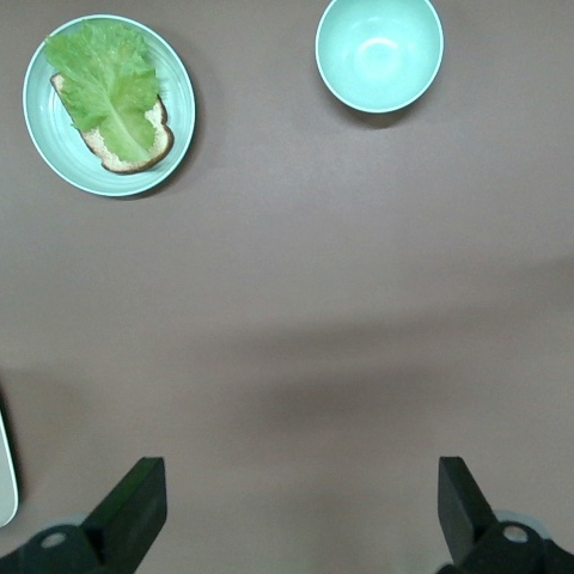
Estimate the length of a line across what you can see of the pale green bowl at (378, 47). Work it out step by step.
Physical size ≈ 13.5 cm
Edge pixels: (316, 56), (441, 56)
Apparent size = 441 − 316 = 125 px
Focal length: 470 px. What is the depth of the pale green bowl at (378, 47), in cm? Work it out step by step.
Depth = focal length × physical size / apparent size = 470 × 13.5 / 125 = 50.8 cm
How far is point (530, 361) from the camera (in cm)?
58.7
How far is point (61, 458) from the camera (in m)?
0.623
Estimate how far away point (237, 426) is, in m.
0.609
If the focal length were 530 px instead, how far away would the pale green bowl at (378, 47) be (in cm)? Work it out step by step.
Depth = focal length × physical size / apparent size = 530 × 13.5 / 125 = 57.2 cm
